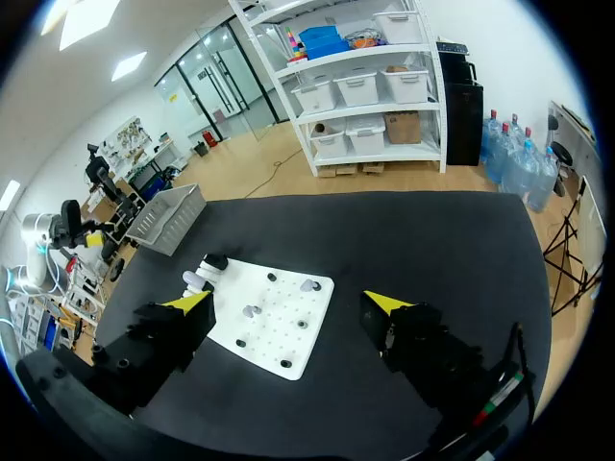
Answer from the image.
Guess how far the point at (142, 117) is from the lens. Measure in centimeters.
307 cm

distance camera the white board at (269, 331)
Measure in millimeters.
265 mm

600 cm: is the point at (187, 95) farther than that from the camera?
no

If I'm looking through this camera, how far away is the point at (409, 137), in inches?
53 in

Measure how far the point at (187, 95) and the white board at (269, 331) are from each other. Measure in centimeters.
486 cm

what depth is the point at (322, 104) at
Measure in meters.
1.30 m

